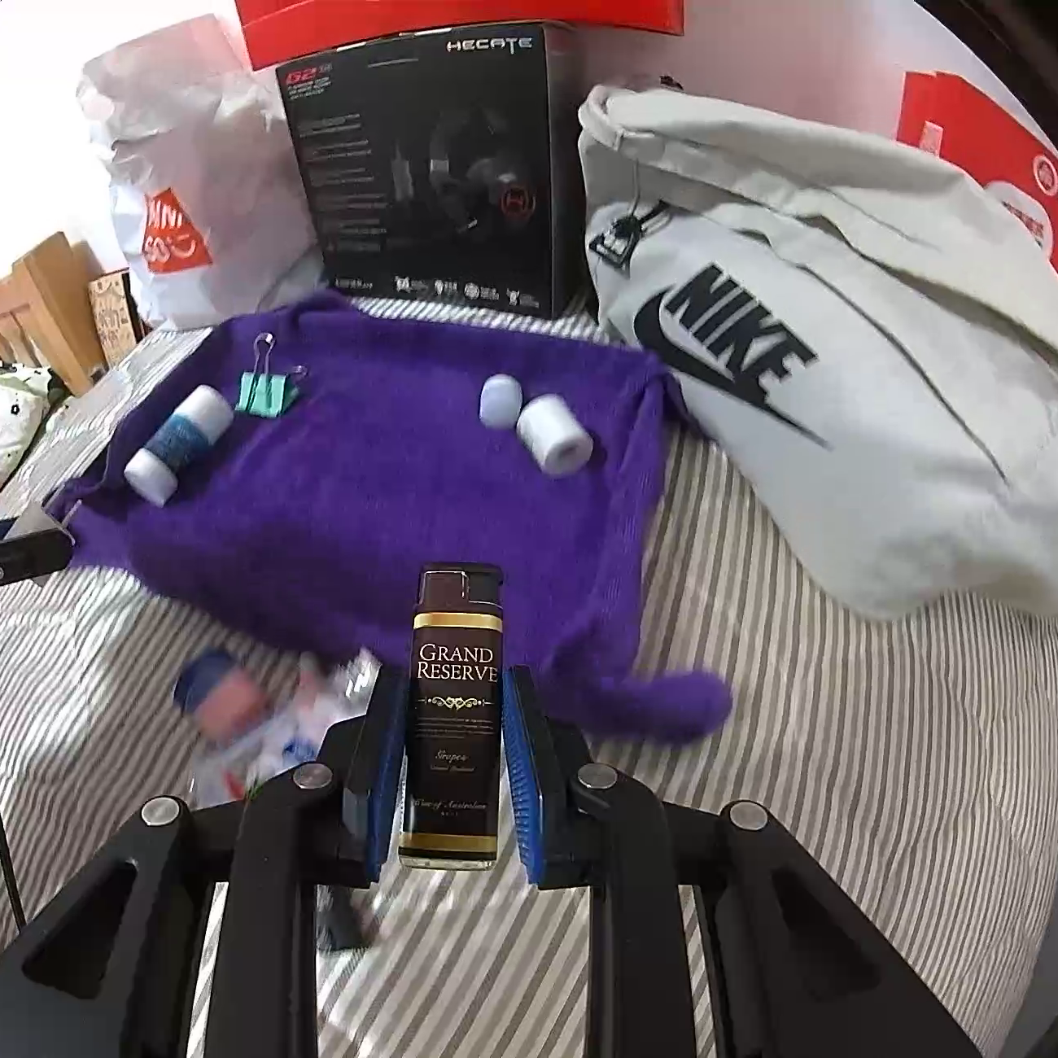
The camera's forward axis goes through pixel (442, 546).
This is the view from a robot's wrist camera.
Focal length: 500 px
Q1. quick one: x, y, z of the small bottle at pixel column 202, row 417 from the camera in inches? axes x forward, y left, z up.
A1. (11.0, 6.3, 3.4)

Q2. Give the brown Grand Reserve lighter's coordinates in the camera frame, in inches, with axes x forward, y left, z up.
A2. (4.1, 0.0, -2.2)

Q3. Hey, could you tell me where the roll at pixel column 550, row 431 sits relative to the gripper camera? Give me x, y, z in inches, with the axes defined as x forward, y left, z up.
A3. (9.5, -1.9, 2.4)

